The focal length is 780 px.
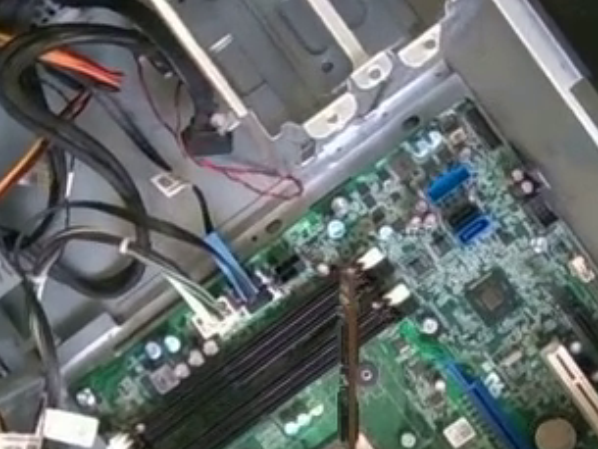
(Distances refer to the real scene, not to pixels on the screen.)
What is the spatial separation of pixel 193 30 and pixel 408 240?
0.148m

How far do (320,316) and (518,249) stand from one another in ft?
0.332

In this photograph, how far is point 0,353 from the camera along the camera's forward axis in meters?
0.345

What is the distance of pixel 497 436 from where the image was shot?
375mm

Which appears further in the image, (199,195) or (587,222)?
(199,195)

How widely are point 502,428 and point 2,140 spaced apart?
0.284 meters

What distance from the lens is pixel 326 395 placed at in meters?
0.375

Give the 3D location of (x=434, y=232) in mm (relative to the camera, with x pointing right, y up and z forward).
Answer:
(65, -5, 376)

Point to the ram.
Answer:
(349, 399)

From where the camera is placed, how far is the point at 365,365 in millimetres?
375

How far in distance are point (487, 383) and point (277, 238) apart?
0.125m

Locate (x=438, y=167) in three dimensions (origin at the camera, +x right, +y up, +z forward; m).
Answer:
(0.067, 0.026, 0.376)

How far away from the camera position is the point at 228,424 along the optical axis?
1.215 ft

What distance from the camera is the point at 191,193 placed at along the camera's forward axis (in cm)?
38.4

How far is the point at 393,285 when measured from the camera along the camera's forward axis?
0.371 metres

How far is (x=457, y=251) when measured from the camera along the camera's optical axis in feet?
1.234
